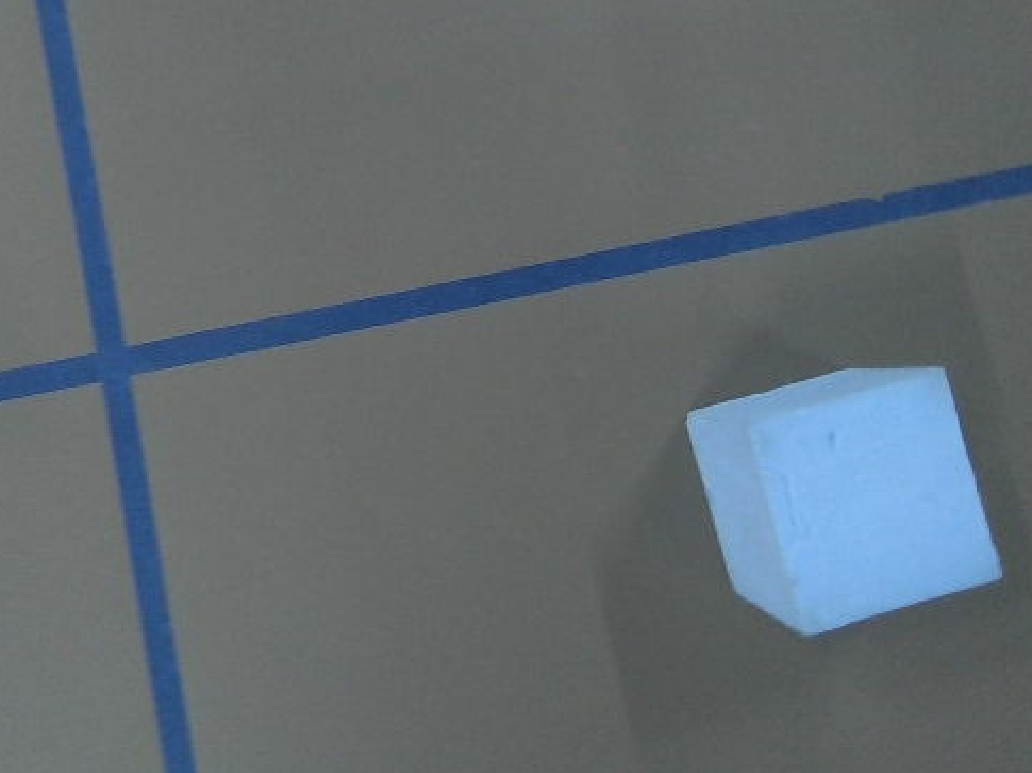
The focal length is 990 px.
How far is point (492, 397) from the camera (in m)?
0.34
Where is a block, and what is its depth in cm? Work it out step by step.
Position in the image: (839, 475)
Edge pixels: (718, 532), (968, 461)
Size in the image = √((968 − 718)² + (532 − 461)²) = 260 px
True size ≈ 7.9 cm
Depth = focal length × true size / size in the image = 990 × 7.9 / 260 = 30.1 cm
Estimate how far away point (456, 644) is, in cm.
33.6
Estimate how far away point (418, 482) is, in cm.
33.8
